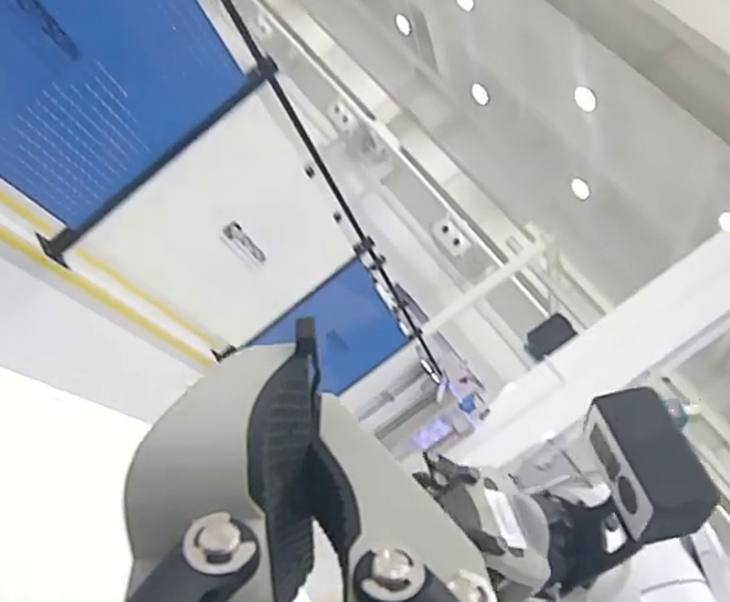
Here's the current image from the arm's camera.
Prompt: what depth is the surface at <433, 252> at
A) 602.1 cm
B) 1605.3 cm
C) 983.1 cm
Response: A

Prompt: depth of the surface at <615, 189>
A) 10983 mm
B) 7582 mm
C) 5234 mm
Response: C

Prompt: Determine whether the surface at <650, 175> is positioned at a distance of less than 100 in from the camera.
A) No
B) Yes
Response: A

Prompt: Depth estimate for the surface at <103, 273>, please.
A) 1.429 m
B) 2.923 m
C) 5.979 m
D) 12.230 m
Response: B

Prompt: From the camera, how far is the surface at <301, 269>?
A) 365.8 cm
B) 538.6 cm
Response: A

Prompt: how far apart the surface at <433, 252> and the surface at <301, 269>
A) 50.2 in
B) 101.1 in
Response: B

